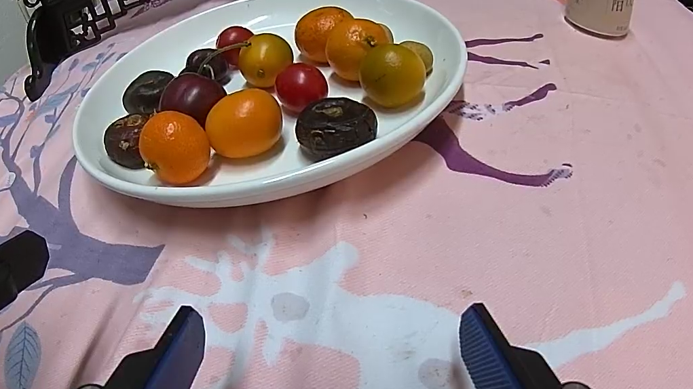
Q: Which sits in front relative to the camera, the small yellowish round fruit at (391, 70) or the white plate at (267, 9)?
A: The small yellowish round fruit, I think.
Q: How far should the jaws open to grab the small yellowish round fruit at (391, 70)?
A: Something like 3.6 centimeters.
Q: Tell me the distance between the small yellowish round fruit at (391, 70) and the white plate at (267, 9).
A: About 18.4 centimeters.
